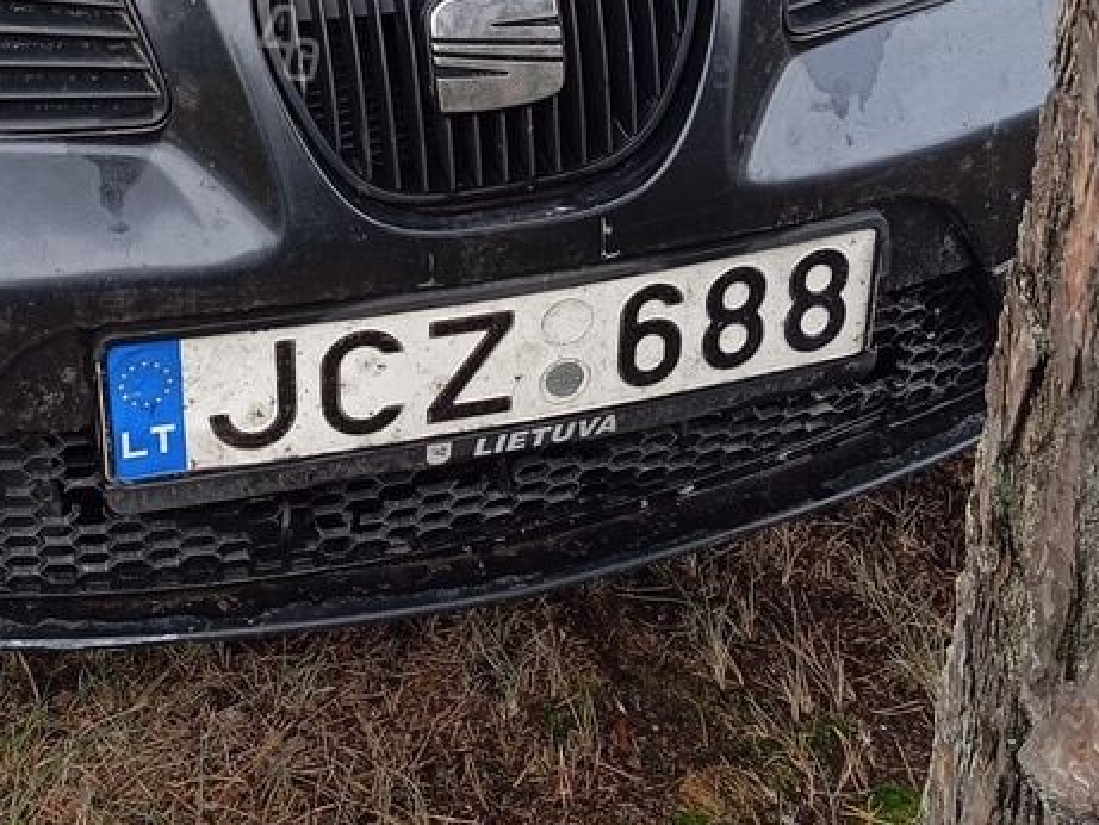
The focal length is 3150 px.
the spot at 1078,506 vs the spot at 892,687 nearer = The spot at 1078,506.
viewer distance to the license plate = 216 cm.
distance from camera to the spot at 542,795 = 236 cm.
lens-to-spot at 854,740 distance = 241 cm.
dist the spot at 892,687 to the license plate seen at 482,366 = 53 cm.
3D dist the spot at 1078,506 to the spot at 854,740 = 77 cm.
